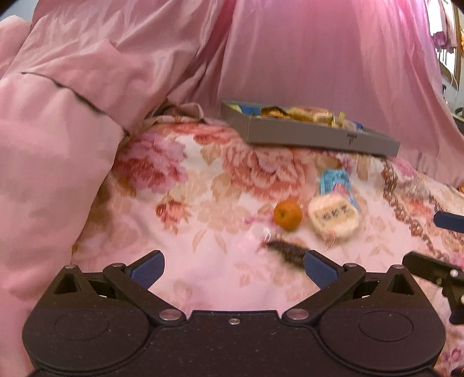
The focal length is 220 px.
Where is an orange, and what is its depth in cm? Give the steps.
Pixel: (287, 212)
Edges: (276, 205), (300, 223)
Apparent size = √((300 - 276)² + (223 - 205)²) = 30 px
Physical size ≈ 3.6 cm
Depth = focal length · physical size / apparent size = 220 · 3.6 / 30 = 26.4 cm
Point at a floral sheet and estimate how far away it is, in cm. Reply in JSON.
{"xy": [186, 189], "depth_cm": 27.6}
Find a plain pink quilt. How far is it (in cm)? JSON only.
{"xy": [81, 83], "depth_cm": 17.0}
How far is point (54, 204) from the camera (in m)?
0.13
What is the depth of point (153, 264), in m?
0.11
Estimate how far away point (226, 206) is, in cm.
27.6
